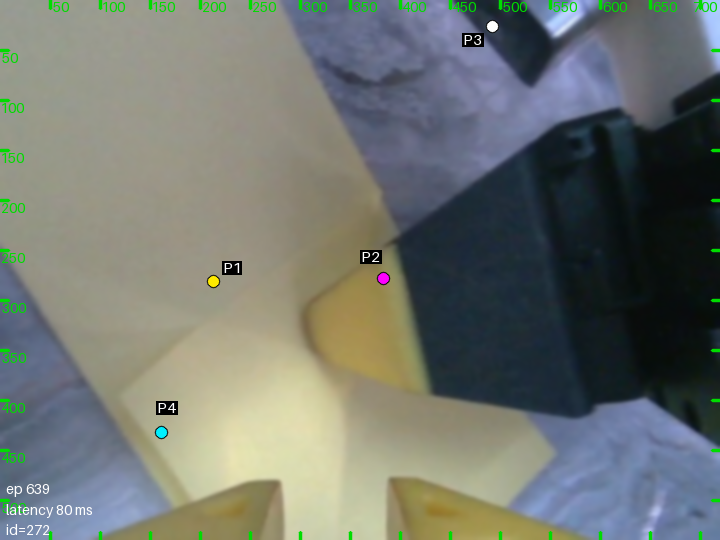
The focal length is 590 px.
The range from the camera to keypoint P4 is 13.6 cm.
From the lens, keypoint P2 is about 13.3 cm away.
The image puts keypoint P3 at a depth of 16.3 cm.
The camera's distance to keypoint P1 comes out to 14.7 cm.
